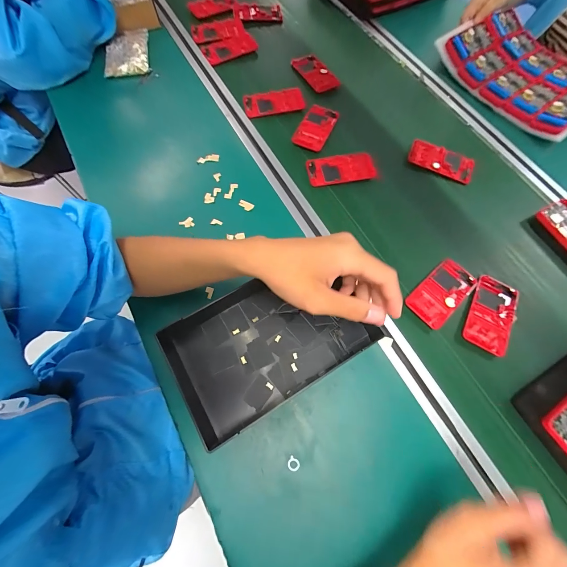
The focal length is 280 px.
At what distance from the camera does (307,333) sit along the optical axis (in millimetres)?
398

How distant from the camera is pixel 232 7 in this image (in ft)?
2.32

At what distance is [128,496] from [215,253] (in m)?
0.35

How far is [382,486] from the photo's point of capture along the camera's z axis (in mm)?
337

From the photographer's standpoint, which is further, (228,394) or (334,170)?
(334,170)

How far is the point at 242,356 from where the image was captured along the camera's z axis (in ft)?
1.28

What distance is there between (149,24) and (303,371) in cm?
86.5

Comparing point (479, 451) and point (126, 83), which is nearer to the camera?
point (479, 451)

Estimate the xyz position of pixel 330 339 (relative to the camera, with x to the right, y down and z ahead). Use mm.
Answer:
(66, 80, 392)

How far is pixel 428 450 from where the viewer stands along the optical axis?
356 millimetres

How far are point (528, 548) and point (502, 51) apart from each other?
3.081 ft

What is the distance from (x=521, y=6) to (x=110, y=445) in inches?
53.43

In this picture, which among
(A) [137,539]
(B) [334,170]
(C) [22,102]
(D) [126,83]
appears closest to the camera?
(A) [137,539]

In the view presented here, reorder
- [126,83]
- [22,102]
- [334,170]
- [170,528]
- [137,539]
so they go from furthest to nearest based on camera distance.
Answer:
[22,102], [126,83], [334,170], [170,528], [137,539]

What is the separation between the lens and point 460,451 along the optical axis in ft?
1.18

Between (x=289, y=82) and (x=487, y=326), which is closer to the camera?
(x=487, y=326)

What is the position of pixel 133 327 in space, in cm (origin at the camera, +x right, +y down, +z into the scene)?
(-26.8, 7.9, 49.5)

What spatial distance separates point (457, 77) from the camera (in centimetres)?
62.0

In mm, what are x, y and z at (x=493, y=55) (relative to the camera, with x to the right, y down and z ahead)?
(485, -525, 640)

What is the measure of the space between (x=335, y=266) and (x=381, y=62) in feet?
2.31

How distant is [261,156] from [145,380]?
43.6cm

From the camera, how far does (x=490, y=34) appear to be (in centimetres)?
65.4

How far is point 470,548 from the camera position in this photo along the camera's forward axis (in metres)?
0.25
